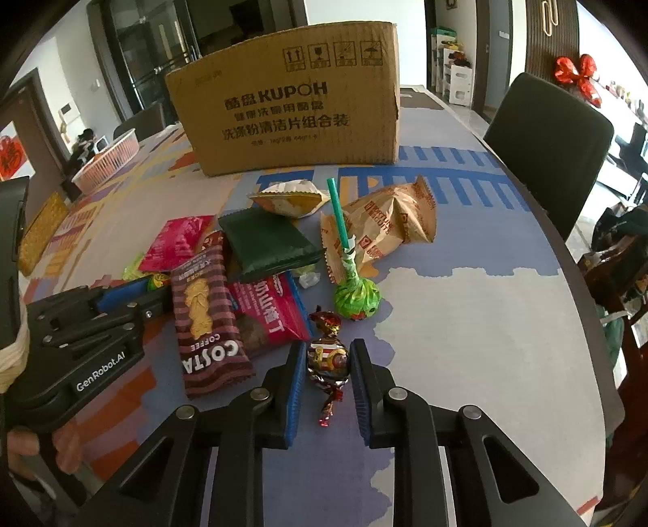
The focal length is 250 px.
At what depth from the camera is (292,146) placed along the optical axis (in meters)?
0.227

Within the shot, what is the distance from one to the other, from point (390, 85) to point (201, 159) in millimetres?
223

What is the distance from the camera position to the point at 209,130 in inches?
8.35

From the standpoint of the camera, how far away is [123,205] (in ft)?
0.977

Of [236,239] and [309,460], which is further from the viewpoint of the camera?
[236,239]

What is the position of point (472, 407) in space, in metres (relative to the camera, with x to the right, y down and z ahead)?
(0.048, 0.042, 0.065)

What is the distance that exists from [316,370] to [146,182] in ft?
1.423

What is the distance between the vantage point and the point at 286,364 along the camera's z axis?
0.309ft

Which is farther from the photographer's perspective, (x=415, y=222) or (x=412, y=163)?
(x=412, y=163)

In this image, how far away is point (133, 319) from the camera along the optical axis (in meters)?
0.107

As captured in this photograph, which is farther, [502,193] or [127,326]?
[502,193]

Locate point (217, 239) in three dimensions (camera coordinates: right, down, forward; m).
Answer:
(-0.083, -0.030, 0.173)

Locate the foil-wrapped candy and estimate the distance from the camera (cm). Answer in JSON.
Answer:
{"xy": [327, 357], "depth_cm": 11.1}

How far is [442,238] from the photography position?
0.170 metres

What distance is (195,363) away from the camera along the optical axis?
0.115m

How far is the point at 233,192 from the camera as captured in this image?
0.241m

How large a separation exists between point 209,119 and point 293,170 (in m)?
0.111

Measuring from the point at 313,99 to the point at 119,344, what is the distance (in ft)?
0.749
